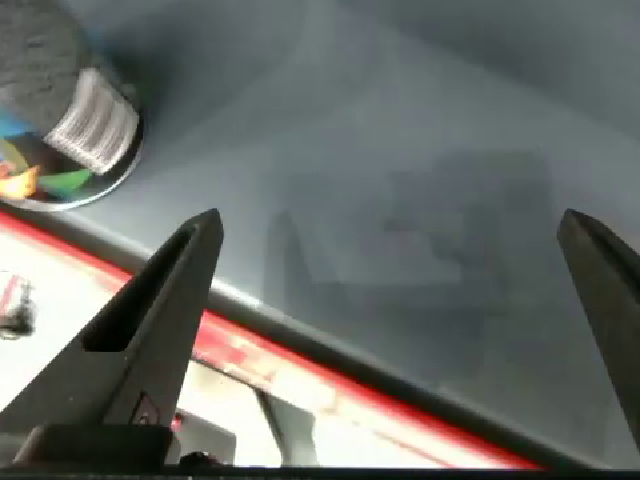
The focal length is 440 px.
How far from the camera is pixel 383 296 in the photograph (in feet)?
0.565

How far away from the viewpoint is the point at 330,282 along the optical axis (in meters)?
0.173

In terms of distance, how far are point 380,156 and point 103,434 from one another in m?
0.147

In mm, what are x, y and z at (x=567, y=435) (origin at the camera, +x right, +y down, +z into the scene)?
(96, 75, 162)

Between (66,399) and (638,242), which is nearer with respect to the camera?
(66,399)

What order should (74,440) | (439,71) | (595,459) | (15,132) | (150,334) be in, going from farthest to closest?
(439,71) → (595,459) → (15,132) → (150,334) → (74,440)

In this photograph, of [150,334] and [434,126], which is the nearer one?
[150,334]

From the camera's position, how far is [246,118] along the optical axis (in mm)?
188

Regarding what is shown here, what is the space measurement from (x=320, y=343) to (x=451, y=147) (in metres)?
0.099

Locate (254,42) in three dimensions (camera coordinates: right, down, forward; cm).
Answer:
(-2.8, -8.7, 19.5)

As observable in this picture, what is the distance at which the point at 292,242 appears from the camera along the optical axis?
6.95 inches

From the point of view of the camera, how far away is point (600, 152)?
18.7 centimetres

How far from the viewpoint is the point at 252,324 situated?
0.171m

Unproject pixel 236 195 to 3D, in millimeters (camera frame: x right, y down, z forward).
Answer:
(-33, -18, 180)

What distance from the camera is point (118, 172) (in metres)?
0.176

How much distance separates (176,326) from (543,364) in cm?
14.2

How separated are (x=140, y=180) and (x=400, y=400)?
133 millimetres

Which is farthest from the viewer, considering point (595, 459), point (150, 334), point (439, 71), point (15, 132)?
point (439, 71)

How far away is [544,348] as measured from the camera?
169 millimetres

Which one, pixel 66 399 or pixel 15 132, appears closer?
pixel 66 399

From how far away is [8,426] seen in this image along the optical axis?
68mm

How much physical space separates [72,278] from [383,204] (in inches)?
4.85

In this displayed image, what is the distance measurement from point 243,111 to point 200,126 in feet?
0.061
